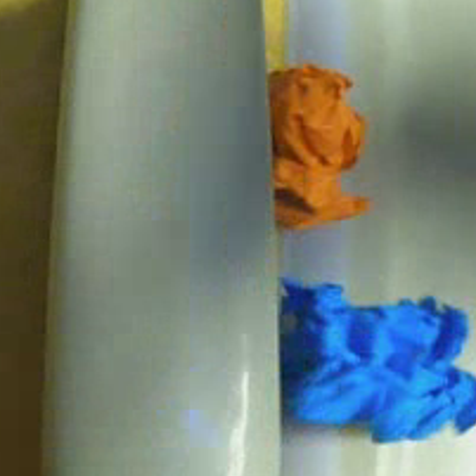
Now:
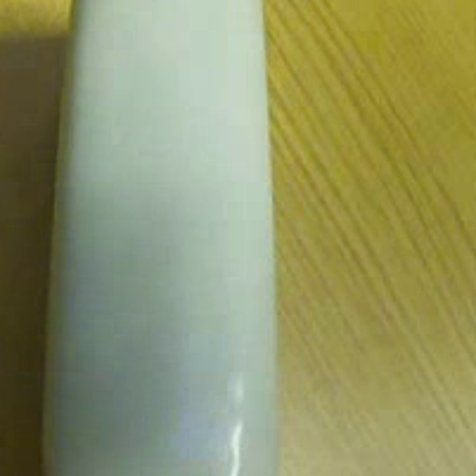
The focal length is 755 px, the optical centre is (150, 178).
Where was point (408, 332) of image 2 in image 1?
out of view
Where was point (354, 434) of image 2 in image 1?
out of view
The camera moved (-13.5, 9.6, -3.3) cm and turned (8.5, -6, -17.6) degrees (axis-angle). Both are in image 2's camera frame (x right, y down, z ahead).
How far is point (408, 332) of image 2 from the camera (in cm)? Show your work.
In image 1: out of view, so can't triangulate
Depth ≈ 20.4 cm
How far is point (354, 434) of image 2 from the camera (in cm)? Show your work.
In image 1: out of view, so can't triangulate
Depth ≈ 19.0 cm
